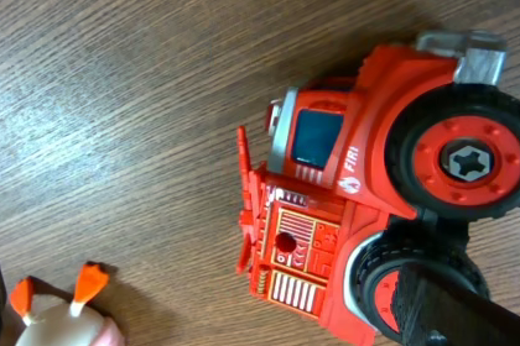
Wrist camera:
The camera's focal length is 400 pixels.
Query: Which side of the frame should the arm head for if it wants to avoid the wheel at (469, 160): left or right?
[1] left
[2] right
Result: [1] left
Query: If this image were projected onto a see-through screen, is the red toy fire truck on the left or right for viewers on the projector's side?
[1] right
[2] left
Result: [1] right
